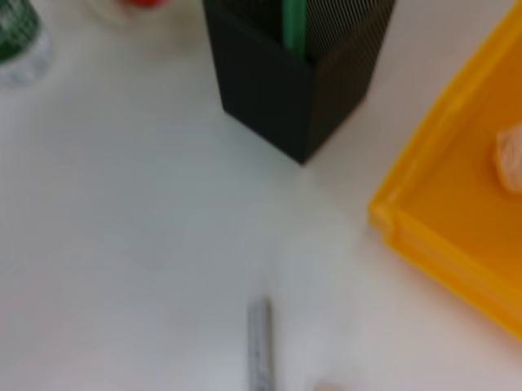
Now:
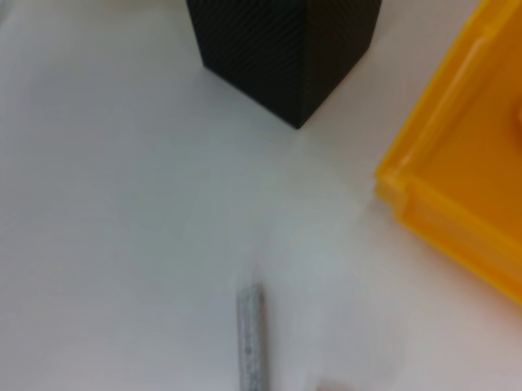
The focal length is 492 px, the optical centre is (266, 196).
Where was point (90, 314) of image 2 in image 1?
[120, 319]
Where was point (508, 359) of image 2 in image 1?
[478, 368]
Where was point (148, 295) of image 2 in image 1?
[171, 304]
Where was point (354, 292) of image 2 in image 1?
[348, 307]
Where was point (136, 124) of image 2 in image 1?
[163, 156]
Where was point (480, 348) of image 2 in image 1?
[455, 357]
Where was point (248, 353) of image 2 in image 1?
[257, 357]
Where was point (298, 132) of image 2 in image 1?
[302, 168]
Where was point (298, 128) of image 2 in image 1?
[302, 163]
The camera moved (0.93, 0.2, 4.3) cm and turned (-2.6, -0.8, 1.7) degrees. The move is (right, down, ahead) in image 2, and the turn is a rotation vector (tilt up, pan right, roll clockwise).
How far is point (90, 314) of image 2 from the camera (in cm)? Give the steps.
Same point in image 1: (120, 319)
Lens distortion: small
Corrected for the turn = (120, 319) rotated by (2.6, 0.8, -1.7) degrees = (132, 299)
Disparity in x = 132 - 90 = 42 px
Pixels from centre = 132 - 266 = -134 px
Depth = (focal length · move right - pixels from centre · move ahead) / disparity = (492 · 0.93 - (-134) · 4.3) / 42 = (457.56 - (-576.2)) / 42 = 1033.76 / 42 = 24.6 cm
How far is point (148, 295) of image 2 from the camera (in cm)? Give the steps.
Same point in image 1: (171, 304)
Lens distortion: small
Corrected for the turn = (171, 304) rotated by (2.6, 0.8, -1.7) degrees = (182, 283)
Disparity in x = 182 - 148 = 34 px
Pixels from centre = 182 - 266 = -84 px
Depth = (focal length · move right - pixels from centre · move ahead) / disparity = (492 · 0.93 - (-84) · 4.3) / 34 = (457.56 - (-361.2)) / 34 = 818.76 / 34 = 24.1 cm
